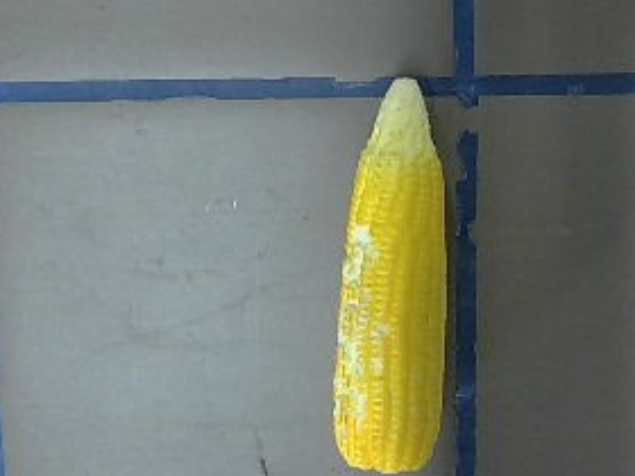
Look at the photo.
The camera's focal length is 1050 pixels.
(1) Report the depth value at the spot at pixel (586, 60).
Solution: The z-distance from the camera to the spot at pixel (586, 60) is 49.1 cm.
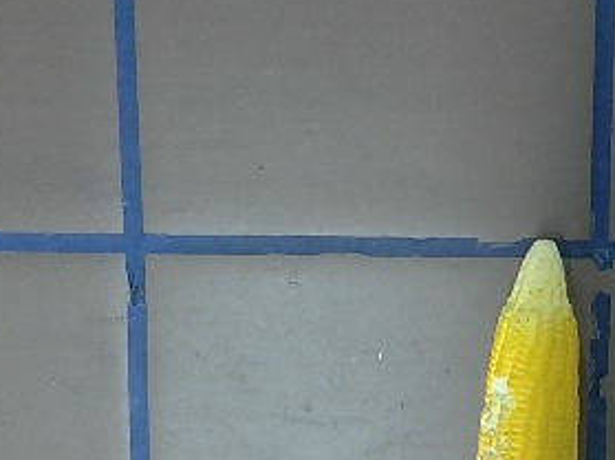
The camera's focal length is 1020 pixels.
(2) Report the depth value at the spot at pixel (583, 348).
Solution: The z-distance from the camera to the spot at pixel (583, 348) is 50.9 cm.
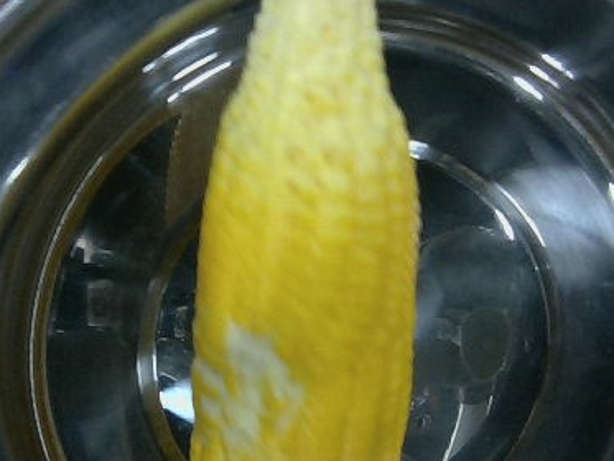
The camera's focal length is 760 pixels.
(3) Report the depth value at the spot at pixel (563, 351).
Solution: The z-distance from the camera to the spot at pixel (563, 351) is 25.1 cm.
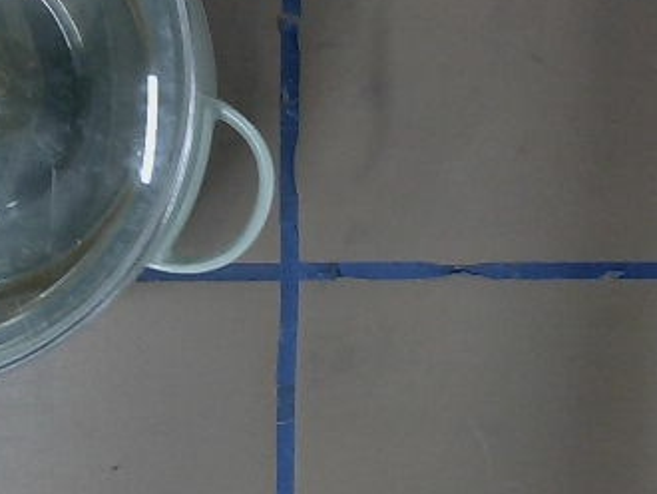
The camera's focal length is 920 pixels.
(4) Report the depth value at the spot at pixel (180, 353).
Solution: The z-distance from the camera to the spot at pixel (180, 353) is 49.2 cm.
